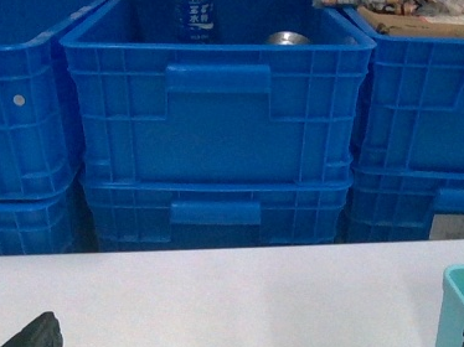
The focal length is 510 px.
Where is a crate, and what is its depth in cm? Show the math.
Location: (241, 109)
Endpoints: (77, 85), (359, 85)
Span in pixels = 359 − 77 = 282 px
Physical span ≈ 28.8 cm
Distance from the camera = focal length × physical span / span in pixels = 510 × 28.8 / 282 = 52.1 cm
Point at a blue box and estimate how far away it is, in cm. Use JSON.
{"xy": [455, 105], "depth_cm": 56.3}
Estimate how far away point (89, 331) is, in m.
0.448
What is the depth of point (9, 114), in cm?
48.0
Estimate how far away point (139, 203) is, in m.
0.581
